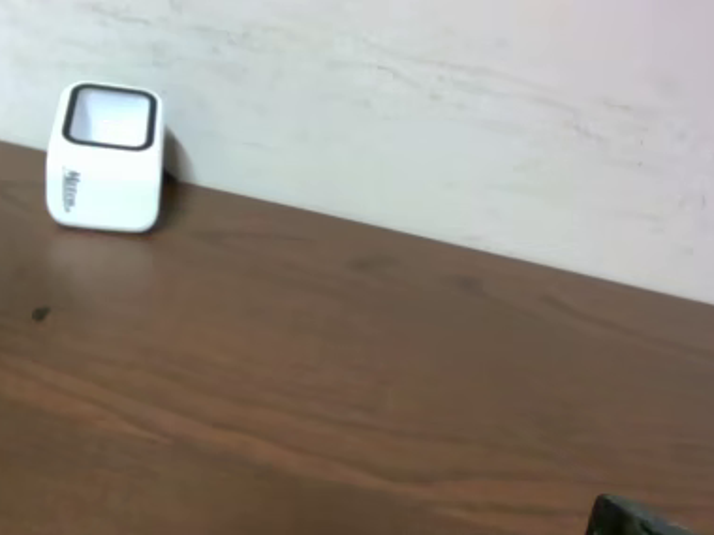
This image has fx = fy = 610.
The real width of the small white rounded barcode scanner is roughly 86 millimeters.
